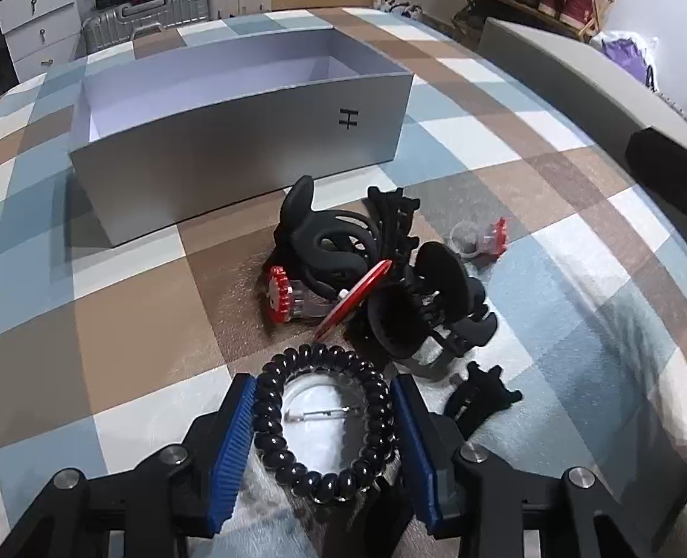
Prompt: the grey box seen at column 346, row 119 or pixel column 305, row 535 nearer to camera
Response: pixel column 305, row 535

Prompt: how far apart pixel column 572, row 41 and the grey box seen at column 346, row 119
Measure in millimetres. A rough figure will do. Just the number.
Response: 633

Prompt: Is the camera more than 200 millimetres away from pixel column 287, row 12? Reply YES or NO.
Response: YES

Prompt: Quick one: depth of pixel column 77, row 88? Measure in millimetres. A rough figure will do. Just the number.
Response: 283

